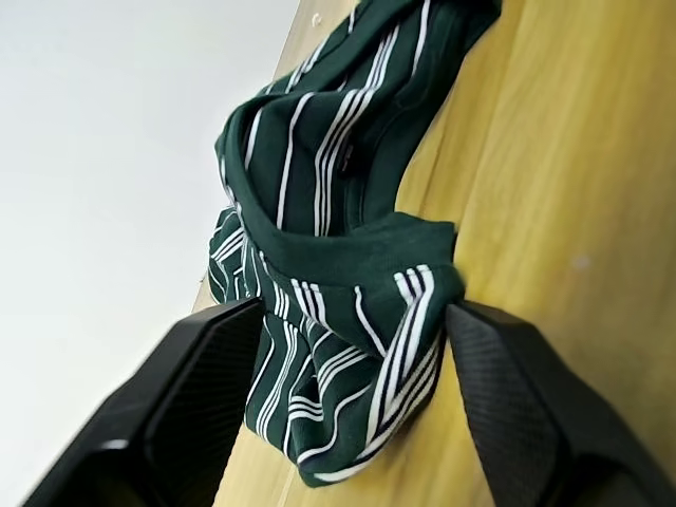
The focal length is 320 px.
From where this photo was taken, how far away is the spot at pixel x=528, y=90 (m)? About 0.098 m.
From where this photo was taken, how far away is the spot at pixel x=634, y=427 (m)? About 0.058 m.
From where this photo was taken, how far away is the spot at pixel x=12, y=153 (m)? About 0.563 m.
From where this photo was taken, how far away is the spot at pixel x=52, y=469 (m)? About 0.045 m.
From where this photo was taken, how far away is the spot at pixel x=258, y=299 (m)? About 0.094 m.
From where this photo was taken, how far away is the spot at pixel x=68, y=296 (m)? About 0.645 m.
